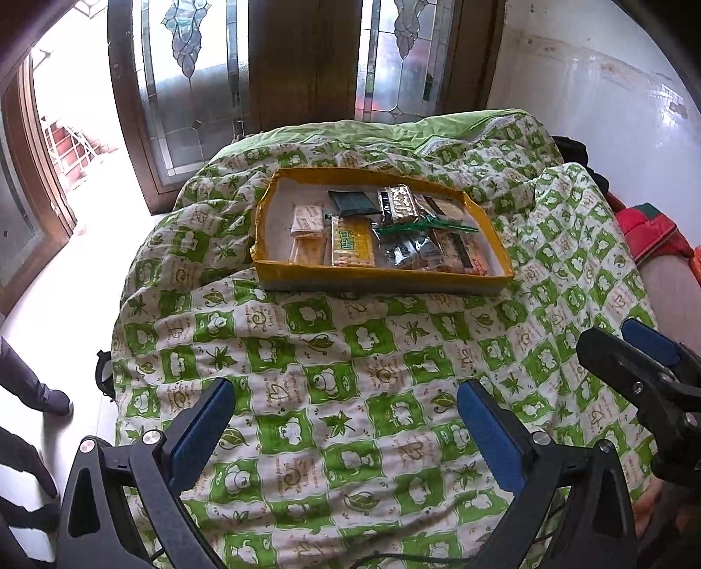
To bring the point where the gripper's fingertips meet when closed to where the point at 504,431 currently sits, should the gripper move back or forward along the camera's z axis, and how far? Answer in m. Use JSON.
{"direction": "back", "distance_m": 0.063}

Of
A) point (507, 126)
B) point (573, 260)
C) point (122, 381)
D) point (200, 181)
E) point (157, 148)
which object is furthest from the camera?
point (157, 148)

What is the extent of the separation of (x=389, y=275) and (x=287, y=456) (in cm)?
18.0

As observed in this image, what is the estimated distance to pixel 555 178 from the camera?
32.7 centimetres

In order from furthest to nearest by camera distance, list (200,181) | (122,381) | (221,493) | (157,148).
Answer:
(157,148) > (200,181) > (122,381) > (221,493)

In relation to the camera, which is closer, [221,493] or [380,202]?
[221,493]

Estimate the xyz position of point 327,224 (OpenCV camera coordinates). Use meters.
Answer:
(-0.023, -0.095, 0.321)

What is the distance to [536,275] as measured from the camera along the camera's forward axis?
0.313m

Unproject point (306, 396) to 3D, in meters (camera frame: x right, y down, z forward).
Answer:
(-0.033, 0.080, 0.213)

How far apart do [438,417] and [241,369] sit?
0.179 meters

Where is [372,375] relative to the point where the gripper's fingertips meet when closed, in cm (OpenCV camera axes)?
(2.3, 3.0, 9.8)

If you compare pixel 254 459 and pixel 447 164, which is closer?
pixel 254 459

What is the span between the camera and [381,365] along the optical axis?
23.3cm

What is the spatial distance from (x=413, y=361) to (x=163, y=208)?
56.26 inches

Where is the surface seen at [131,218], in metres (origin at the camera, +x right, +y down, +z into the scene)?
(-1.161, -0.447, 1.054)

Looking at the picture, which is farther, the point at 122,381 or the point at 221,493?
the point at 122,381

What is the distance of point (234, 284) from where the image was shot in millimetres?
263

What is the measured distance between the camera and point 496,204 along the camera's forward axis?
15.13 inches

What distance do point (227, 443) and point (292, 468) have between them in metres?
0.057

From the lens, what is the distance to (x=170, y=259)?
24.2 centimetres

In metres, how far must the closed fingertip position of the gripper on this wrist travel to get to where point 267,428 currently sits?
0.111

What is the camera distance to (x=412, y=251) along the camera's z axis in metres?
0.283

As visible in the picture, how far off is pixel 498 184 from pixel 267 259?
0.396 metres

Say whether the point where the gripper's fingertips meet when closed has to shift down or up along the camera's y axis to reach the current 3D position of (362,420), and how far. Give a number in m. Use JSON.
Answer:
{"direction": "down", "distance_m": 0.064}

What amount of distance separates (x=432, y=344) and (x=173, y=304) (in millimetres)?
274

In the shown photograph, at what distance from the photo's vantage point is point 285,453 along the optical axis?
7.00 inches

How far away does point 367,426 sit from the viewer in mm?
202
